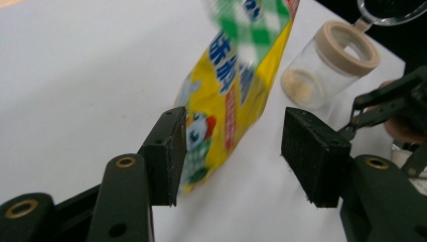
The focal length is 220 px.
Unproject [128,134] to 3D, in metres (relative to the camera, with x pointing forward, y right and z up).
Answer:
(0.222, -0.086, -0.014)

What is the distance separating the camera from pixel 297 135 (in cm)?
9.2

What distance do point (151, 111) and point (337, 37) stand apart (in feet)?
0.834

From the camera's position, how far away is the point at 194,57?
302mm

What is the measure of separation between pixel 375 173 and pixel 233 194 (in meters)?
0.175

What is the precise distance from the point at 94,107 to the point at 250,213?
0.192 m

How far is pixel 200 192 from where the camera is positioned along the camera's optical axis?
216 millimetres

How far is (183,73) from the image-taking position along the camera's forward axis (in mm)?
282

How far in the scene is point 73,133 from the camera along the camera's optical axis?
20.5 cm

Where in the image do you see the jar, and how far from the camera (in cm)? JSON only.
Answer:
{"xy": [326, 65], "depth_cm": 25.7}

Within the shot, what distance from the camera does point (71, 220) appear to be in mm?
62

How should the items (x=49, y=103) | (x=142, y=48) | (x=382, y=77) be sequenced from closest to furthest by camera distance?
1. (x=49, y=103)
2. (x=142, y=48)
3. (x=382, y=77)

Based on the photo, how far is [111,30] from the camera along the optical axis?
0.919ft

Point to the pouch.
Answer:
[226,96]

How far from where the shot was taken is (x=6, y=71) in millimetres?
214

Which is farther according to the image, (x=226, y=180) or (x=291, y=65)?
(x=291, y=65)

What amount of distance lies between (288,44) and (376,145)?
0.216 metres

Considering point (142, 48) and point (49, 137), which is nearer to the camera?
point (49, 137)

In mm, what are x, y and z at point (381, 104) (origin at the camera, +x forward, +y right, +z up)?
(224, 173, 17)
